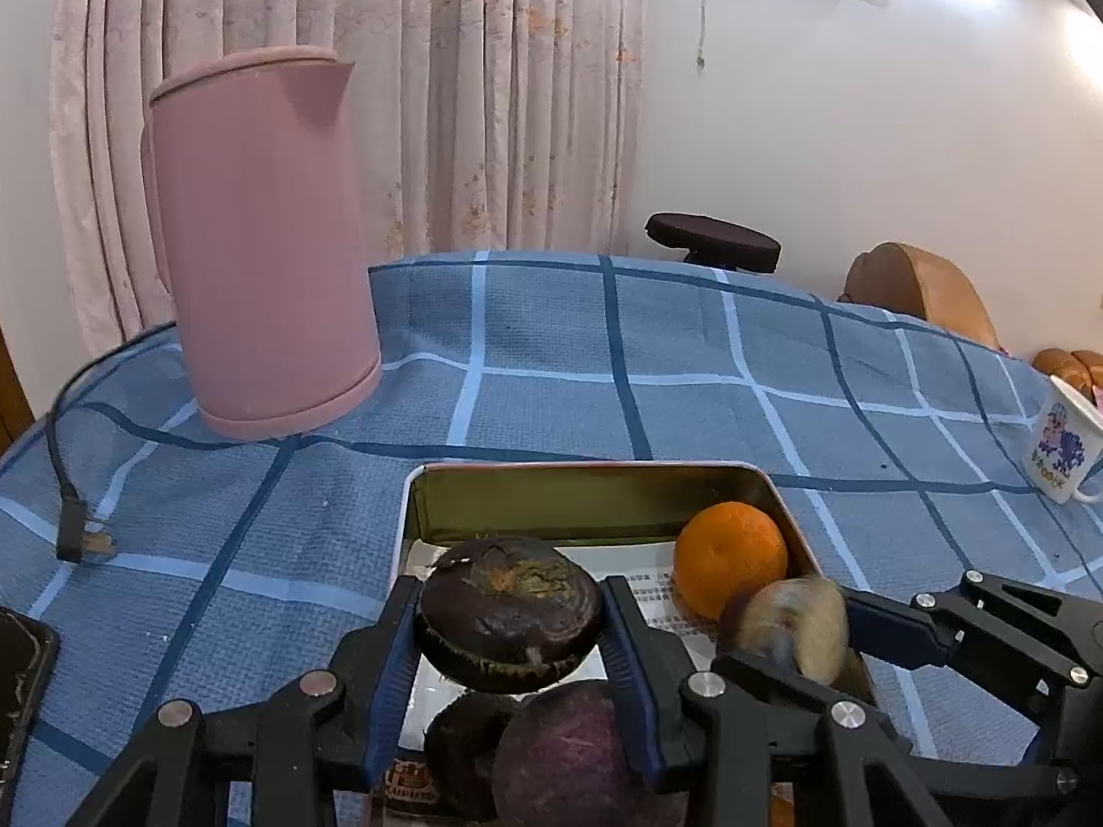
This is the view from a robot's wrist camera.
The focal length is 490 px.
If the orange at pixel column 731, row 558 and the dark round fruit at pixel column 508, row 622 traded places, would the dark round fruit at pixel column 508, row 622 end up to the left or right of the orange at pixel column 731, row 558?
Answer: Right
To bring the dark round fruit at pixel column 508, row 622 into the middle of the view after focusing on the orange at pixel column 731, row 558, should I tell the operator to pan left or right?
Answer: Left
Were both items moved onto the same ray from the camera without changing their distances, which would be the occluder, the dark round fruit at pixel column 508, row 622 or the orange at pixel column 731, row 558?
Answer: The dark round fruit
